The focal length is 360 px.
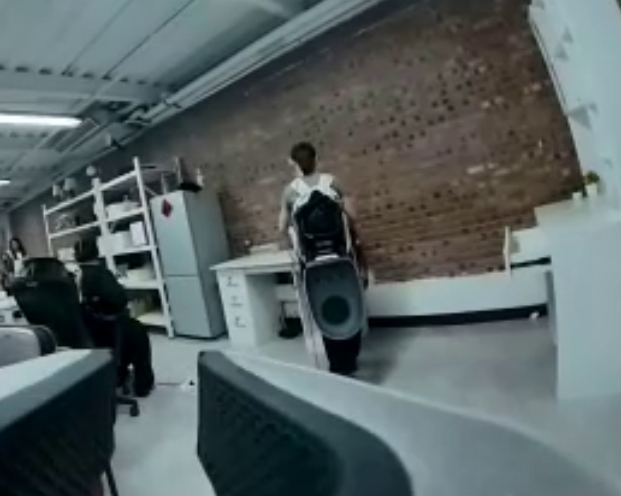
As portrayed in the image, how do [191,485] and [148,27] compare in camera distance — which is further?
[148,27]

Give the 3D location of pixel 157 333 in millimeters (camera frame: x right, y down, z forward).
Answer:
(-1683, 1046, 3979)

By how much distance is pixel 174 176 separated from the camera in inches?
146.63

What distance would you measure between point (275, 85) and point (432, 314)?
238.7 cm

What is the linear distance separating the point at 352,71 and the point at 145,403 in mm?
3055

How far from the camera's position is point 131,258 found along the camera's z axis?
4044 millimetres

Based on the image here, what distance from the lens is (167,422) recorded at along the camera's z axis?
2.178m

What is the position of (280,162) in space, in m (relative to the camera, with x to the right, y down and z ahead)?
(-0.259, -0.799, 3.435)

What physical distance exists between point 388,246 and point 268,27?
231.0 centimetres

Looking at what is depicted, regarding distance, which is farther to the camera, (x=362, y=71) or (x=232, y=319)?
(x=232, y=319)

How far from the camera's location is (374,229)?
10.524 feet

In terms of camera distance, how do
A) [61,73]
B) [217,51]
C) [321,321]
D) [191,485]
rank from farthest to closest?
[217,51] → [61,73] → [321,321] → [191,485]

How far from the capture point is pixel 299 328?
11.598ft

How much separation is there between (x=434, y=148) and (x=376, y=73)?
741 mm

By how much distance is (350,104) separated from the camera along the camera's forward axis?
303.3 cm

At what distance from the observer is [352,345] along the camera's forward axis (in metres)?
2.437

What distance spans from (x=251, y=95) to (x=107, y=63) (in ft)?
4.865

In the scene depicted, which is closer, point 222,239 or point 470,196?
point 470,196

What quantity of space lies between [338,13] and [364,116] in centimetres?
86.1

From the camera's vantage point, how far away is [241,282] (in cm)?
335.9

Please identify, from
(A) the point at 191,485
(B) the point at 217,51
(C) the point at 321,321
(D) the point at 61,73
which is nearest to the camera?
(A) the point at 191,485

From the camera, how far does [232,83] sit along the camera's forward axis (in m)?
3.436

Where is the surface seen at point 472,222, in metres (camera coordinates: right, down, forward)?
(1.222, -0.158, 2.871)
